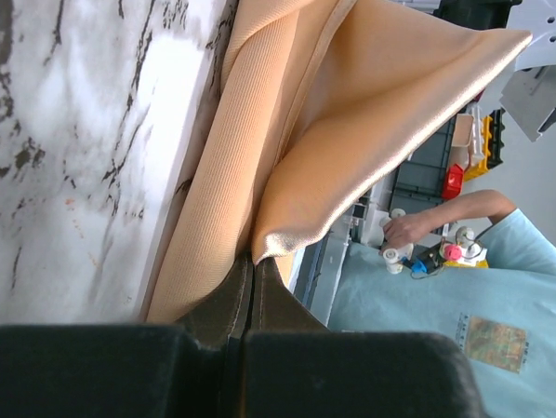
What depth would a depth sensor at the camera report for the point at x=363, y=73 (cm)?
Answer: About 16.6 cm
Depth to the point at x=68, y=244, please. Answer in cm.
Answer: About 6.6 cm
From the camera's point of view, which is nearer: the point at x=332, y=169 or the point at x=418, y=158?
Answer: The point at x=332, y=169
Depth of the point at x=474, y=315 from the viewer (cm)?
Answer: About 89.2 cm
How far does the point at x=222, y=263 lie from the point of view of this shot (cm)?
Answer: About 10.7 cm
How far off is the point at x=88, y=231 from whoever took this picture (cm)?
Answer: About 7.0 cm
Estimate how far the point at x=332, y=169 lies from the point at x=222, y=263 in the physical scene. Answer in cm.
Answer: About 5.7 cm
